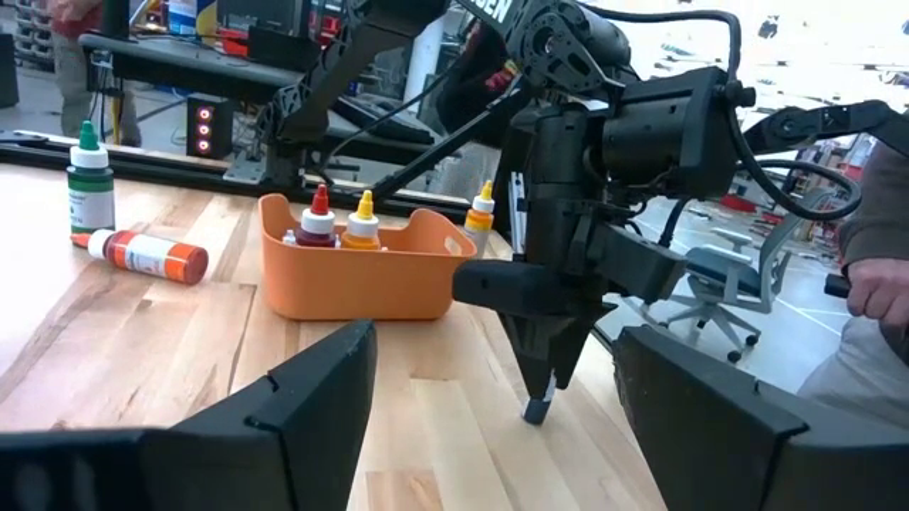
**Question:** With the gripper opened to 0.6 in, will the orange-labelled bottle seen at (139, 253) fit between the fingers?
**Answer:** No.

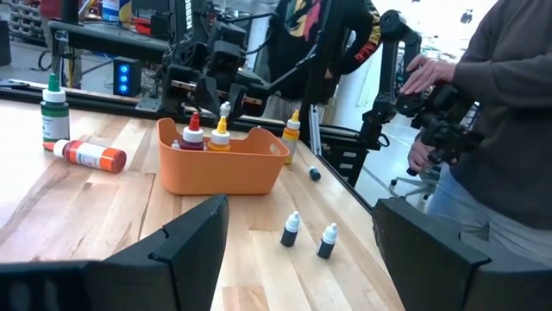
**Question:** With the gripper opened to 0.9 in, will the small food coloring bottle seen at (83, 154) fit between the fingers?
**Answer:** No.

